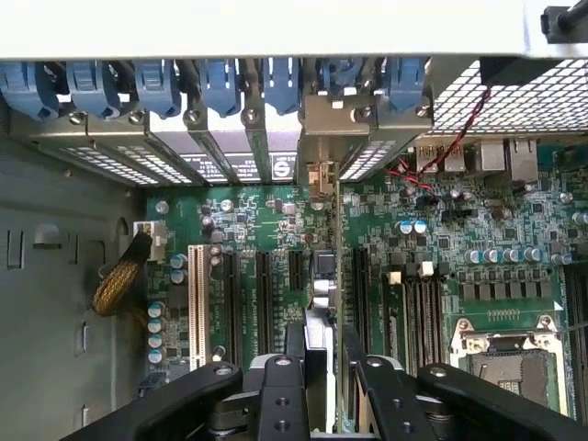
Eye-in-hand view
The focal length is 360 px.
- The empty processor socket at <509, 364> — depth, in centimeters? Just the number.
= 23.2
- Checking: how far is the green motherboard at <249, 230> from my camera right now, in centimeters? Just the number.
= 23.4
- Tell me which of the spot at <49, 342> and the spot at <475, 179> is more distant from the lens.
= spot at <475, 179>
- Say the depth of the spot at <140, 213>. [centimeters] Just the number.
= 23.3
